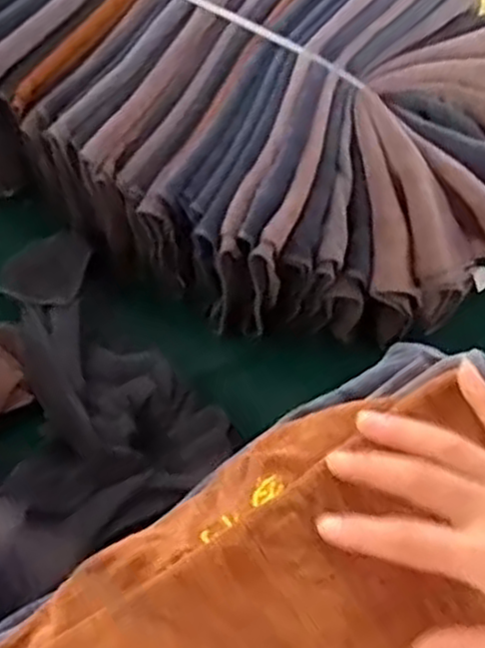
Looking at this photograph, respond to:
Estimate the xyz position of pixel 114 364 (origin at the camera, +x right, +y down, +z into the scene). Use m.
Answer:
(-0.117, 0.038, 0.697)

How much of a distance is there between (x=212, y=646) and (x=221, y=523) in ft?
0.201

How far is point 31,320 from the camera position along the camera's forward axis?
2.327 ft

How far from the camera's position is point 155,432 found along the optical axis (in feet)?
2.232

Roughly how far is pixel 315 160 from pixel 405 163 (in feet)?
0.244

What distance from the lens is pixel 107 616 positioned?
14.29 inches

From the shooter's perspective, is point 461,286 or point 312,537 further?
point 461,286

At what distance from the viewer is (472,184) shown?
2.172ft

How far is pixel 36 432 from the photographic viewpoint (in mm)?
682

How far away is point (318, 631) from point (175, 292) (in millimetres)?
436

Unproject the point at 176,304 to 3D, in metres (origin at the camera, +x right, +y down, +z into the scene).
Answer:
(-0.065, -0.018, 0.752)

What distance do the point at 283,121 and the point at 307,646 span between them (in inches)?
16.93

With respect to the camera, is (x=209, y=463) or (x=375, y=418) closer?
(x=375, y=418)

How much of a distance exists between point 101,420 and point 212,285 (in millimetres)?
154

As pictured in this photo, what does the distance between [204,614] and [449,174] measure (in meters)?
0.436

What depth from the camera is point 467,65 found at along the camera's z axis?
27.84 inches

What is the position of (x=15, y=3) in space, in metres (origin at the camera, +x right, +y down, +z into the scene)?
(-0.194, -0.271, 0.673)

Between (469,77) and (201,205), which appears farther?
(469,77)

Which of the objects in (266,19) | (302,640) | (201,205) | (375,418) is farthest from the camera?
(266,19)

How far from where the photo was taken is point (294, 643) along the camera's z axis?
14.19 inches

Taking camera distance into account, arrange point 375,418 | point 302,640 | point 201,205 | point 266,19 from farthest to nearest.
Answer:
point 266,19, point 201,205, point 375,418, point 302,640

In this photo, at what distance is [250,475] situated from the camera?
41.6 centimetres

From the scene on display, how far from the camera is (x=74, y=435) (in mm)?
676
